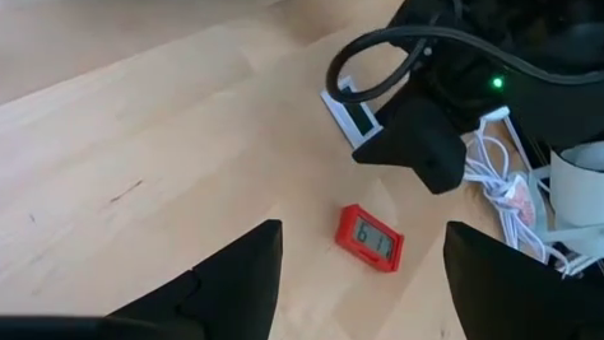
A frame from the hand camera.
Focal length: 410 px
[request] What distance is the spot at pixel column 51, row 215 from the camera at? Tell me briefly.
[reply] Close to 22.8 cm.
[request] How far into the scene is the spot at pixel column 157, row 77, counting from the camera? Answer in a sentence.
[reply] It's about 28.8 cm away.
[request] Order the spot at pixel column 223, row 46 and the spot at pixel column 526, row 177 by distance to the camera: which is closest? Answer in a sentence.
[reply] The spot at pixel column 223, row 46 is closest.
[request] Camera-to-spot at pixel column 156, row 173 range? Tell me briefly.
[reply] 26.8 cm.
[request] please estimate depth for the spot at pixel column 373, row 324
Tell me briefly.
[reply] Around 34.3 cm.
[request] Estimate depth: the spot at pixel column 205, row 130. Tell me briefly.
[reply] Maybe 29.9 cm.
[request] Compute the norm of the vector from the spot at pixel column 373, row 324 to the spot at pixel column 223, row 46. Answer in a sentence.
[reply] My estimate is 25.8 cm.
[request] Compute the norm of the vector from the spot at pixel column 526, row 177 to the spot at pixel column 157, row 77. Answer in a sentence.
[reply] It comes to 51.7 cm.
